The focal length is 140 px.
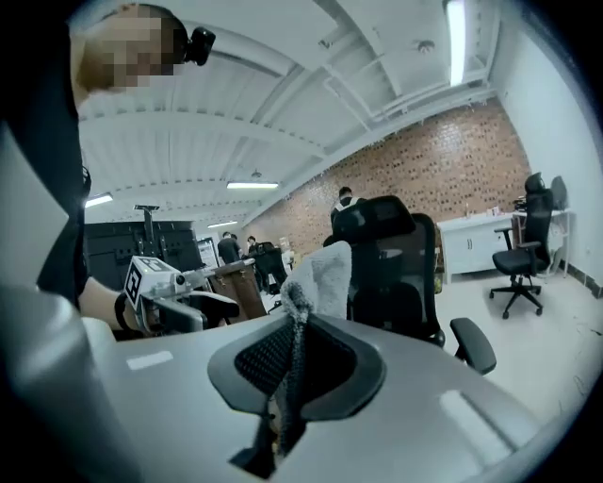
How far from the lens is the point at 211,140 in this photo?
1629 millimetres

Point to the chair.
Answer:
[396, 274]

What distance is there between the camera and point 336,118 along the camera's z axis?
1.92 m

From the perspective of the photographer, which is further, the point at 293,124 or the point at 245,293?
the point at 293,124

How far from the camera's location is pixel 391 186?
84.20 inches

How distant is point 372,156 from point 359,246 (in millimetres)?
2494

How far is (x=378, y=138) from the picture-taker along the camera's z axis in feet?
6.69

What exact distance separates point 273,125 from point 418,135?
2342 millimetres

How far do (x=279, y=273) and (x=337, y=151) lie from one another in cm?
261.9

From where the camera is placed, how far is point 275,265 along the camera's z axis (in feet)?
6.68

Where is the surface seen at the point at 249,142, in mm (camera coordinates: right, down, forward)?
(-892, -1624, 2005)

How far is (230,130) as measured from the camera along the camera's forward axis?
146.3 centimetres

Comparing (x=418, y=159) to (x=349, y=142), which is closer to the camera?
(x=418, y=159)

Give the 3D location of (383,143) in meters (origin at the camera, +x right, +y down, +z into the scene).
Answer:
(1.440, -1.728, 2.044)

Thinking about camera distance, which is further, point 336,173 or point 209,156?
point 336,173

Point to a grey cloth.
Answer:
(325, 274)

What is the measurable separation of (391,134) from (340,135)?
976 millimetres

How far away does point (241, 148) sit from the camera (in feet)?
6.82

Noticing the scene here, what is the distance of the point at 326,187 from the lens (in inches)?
119.00
